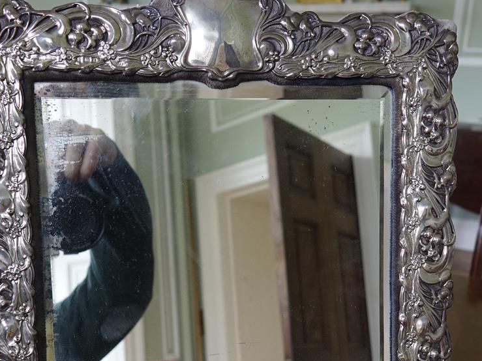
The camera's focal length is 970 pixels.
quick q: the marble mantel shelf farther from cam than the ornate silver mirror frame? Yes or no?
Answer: yes
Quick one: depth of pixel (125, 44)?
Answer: The camera is 0.597 m from pixel (125, 44).
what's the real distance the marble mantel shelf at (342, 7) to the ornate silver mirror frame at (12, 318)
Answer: Looks like 3.931 m.
